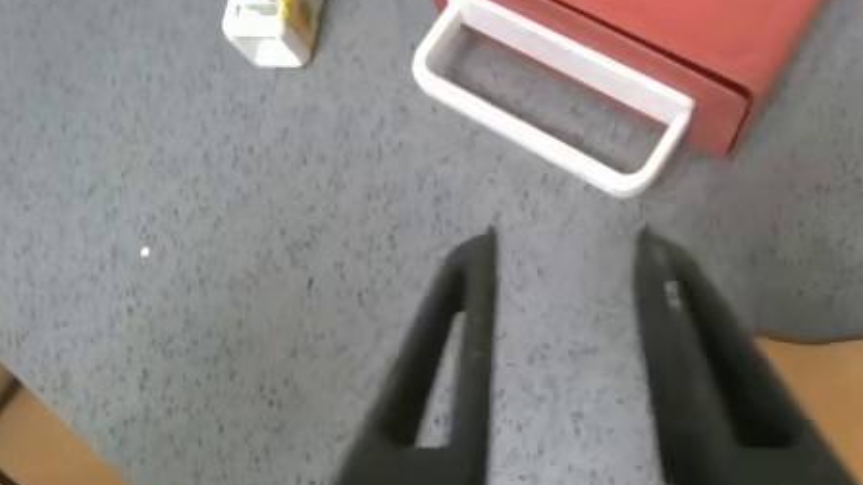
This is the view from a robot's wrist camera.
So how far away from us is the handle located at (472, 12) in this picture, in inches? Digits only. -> 13.6
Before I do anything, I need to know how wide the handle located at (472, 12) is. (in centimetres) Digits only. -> 5.9
